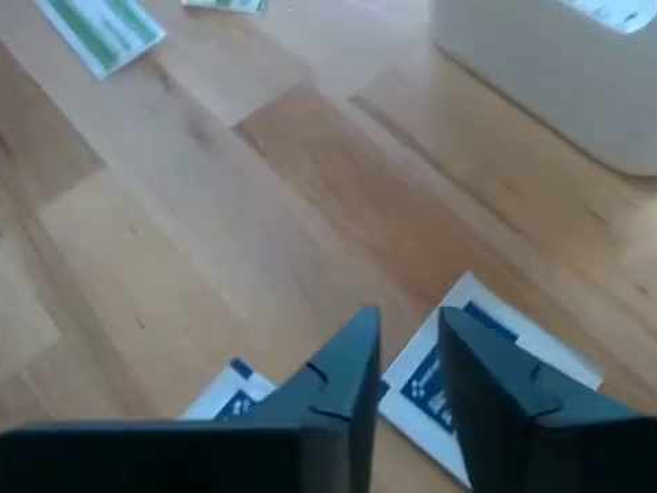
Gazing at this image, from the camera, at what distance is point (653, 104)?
12.4 cm

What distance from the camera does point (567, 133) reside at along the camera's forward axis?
6.35 inches

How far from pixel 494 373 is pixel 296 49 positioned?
0.173 m

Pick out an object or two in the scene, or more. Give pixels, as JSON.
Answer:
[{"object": "white packet", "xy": [539, 351]}]

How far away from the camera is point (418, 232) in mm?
152

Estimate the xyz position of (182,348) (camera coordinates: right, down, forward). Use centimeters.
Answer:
(-4.5, 3.2, 14.3)

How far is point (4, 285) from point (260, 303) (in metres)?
0.088

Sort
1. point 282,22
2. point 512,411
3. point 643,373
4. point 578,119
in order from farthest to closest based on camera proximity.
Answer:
point 282,22 → point 578,119 → point 643,373 → point 512,411

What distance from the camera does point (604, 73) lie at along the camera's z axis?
131 mm

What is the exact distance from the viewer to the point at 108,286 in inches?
6.11

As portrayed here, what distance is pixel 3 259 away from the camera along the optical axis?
16.4 centimetres

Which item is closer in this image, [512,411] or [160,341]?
[512,411]

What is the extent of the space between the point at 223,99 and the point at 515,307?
5.53 inches

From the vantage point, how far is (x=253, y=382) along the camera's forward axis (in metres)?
0.136

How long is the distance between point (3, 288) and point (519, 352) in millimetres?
165

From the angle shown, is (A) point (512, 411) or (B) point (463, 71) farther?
(B) point (463, 71)

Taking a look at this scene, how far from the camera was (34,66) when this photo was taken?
8.17 inches

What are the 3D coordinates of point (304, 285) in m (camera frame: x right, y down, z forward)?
(-0.007, 0.013, 0.148)
